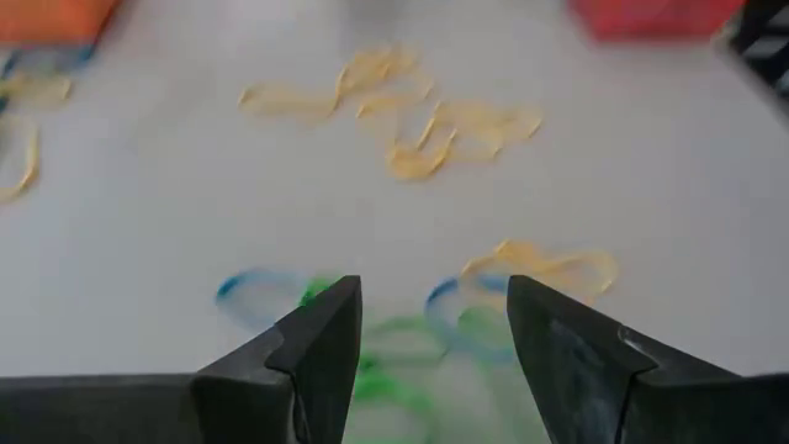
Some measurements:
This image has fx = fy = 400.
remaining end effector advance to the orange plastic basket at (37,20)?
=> 0.269m.
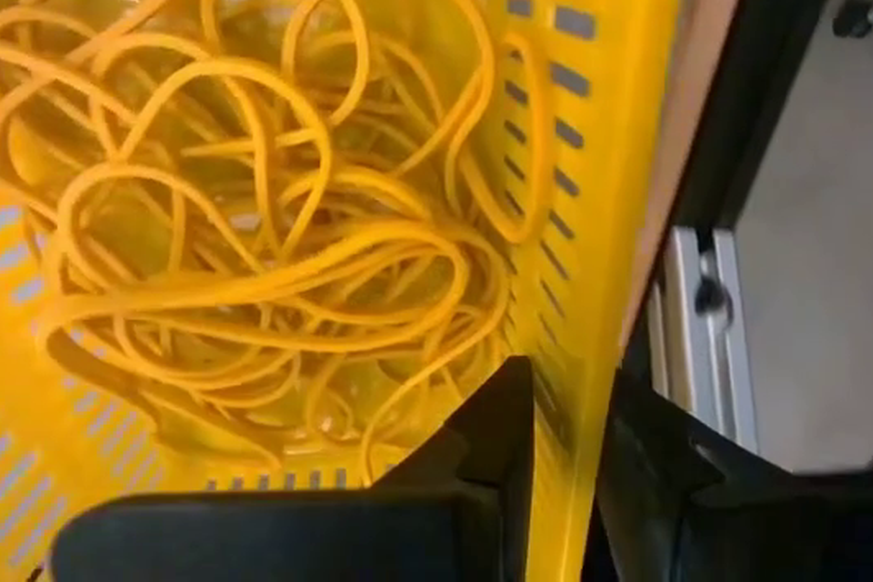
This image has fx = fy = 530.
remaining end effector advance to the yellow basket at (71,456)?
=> 0.020m.
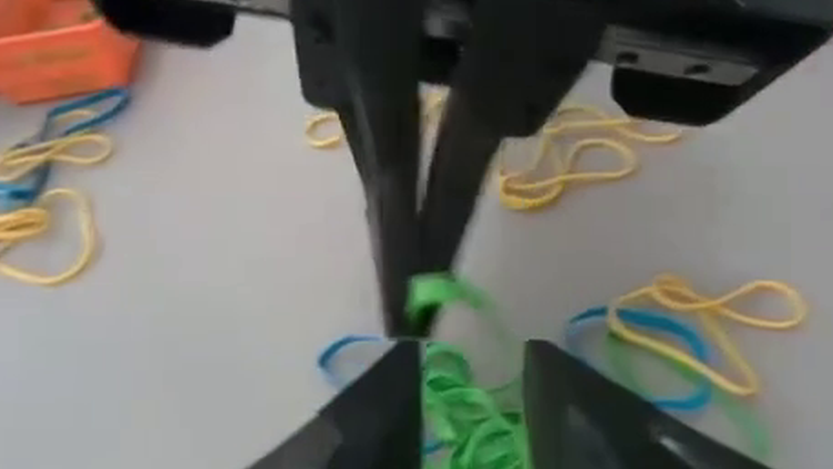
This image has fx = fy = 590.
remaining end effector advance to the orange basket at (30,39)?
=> 0.325m.
